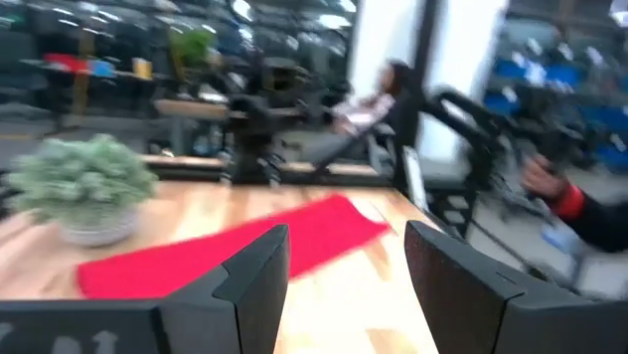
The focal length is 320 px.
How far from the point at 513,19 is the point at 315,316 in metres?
4.927

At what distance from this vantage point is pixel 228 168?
2.416ft

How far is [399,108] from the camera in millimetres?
753

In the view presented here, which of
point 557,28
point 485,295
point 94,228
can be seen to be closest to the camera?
point 485,295

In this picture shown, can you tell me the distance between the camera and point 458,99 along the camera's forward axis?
0.787 meters

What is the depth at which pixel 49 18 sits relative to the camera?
3.446m

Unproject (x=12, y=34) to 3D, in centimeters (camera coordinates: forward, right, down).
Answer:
(345.0, -322.0, -152.2)

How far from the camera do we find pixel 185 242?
0.458 m

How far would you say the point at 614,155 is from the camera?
4228 millimetres

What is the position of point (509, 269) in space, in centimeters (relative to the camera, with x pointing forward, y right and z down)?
(6.9, 4.3, 2.0)

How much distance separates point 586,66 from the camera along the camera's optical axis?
160.34 inches

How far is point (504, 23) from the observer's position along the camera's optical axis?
4040mm

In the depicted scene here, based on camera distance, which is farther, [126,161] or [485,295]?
[126,161]

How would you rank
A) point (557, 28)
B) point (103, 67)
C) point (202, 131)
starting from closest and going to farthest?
point (202, 131), point (103, 67), point (557, 28)

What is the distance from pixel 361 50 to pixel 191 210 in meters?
3.972

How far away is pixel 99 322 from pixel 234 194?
0.650 meters

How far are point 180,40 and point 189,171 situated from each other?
1899mm

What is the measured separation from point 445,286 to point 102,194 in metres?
0.420

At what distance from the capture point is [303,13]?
3.902 meters

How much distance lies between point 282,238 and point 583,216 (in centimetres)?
74.6

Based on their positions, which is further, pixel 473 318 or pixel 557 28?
pixel 557 28

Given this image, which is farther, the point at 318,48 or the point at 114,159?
the point at 318,48

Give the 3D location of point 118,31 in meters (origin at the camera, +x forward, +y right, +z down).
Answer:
(3.611, -2.195, -1.637)
